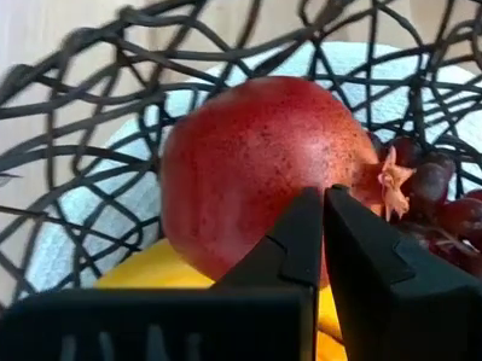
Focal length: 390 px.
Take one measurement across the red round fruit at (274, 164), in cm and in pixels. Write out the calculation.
Actual size: about 7.4 cm
Opposite edges: (162, 206), (365, 131)
Apparent size = sqrt((365 - 162)^2 + (206 - 131)^2) = 216 px
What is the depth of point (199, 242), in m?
0.125
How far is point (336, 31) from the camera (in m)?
0.243
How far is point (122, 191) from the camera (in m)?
0.207
